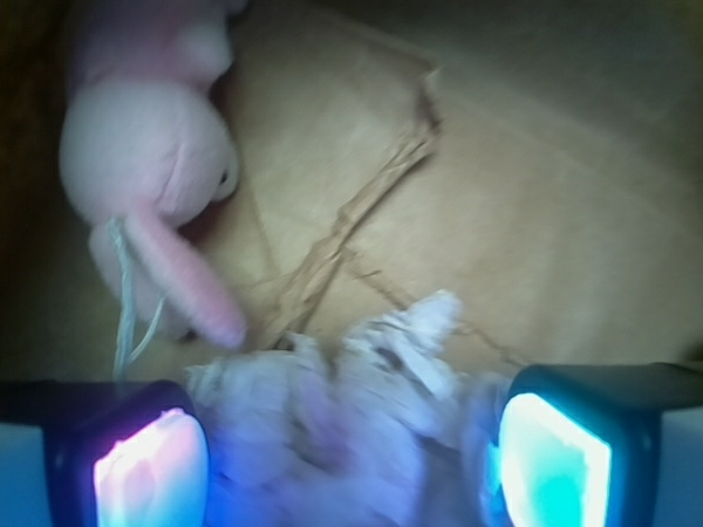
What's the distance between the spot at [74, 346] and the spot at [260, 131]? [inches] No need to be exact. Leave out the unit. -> 3
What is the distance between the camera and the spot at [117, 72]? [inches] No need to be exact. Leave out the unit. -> 3
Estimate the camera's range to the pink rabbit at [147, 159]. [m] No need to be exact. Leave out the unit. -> 0.07
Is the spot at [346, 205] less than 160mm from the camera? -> yes
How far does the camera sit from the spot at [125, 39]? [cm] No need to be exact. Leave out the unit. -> 7
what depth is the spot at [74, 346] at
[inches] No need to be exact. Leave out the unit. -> 4
